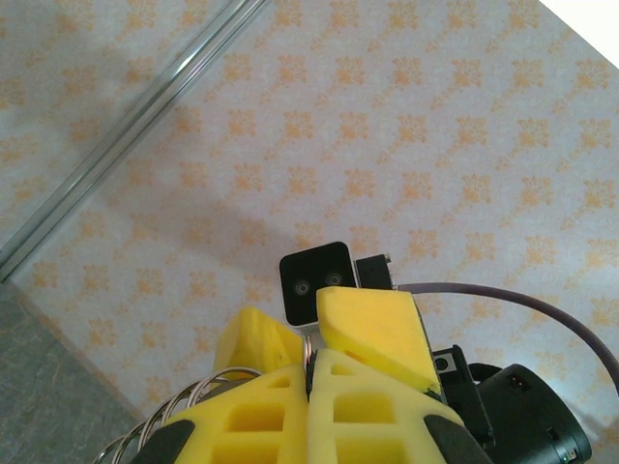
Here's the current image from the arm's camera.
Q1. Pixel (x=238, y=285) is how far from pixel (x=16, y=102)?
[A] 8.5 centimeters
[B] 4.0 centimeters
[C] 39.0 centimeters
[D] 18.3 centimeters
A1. [C]

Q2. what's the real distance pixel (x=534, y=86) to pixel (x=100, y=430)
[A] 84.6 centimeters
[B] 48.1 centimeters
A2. [A]

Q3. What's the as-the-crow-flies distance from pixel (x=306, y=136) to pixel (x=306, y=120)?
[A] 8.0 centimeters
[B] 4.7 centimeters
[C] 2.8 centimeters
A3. [C]

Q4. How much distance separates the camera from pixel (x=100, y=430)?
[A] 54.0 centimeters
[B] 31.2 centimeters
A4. [A]

